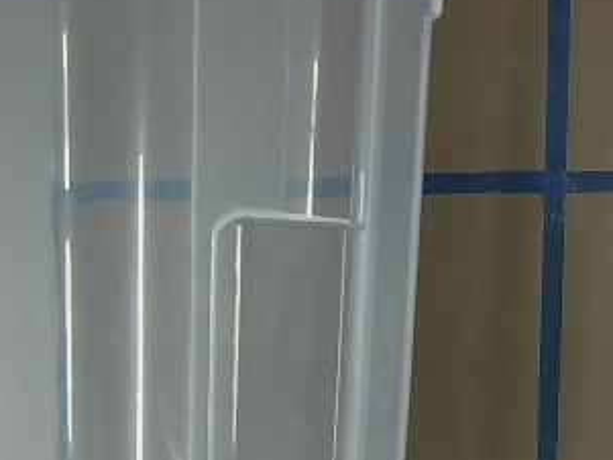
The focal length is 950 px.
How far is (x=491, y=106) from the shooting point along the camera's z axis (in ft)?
1.409

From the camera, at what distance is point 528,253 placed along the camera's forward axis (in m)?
0.441

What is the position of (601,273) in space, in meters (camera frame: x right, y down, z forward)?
(0.140, 0.021, 0.442)

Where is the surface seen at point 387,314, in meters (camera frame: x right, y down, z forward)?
(0.021, 0.022, 0.244)

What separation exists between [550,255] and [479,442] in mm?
99

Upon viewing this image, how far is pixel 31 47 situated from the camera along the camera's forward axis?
39.9 centimetres

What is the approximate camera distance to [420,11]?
0.764ft

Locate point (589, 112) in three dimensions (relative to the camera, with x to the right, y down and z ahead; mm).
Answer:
(129, -54, 428)

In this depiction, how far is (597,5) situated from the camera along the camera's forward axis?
1.376 ft

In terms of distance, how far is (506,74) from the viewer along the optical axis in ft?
1.399

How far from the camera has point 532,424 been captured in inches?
17.99

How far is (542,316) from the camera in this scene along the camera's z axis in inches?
17.58

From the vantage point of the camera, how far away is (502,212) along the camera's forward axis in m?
0.438

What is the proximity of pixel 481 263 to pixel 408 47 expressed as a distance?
22.4 cm

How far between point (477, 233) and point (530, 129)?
5.4 centimetres

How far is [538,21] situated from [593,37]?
0.085 ft
